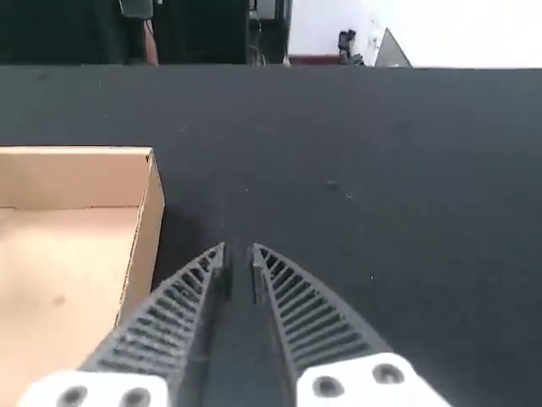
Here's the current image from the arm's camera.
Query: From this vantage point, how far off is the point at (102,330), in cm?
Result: ~21.9 cm
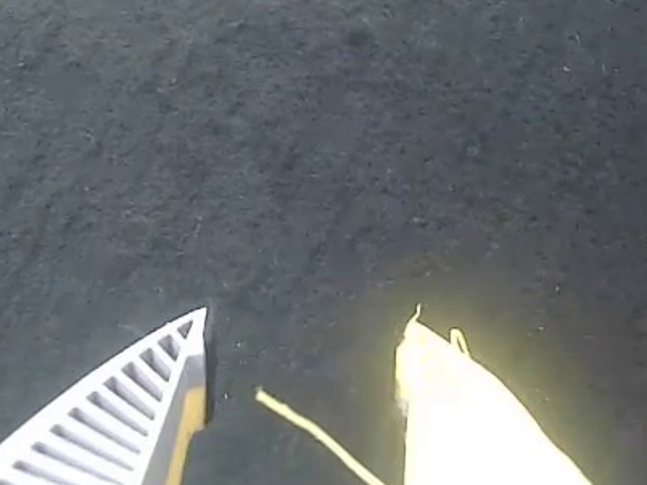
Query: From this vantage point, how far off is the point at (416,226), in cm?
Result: ~21.8 cm
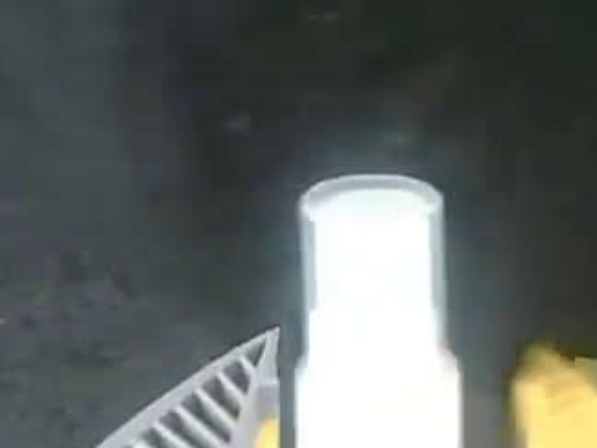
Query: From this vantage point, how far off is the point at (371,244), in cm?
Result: ~12.1 cm
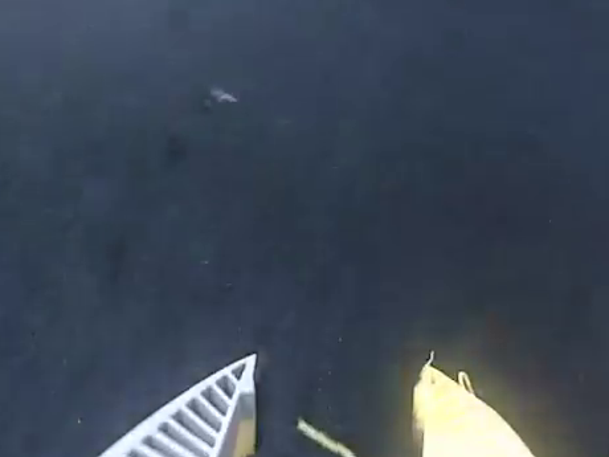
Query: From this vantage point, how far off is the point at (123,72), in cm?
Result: ~29.1 cm
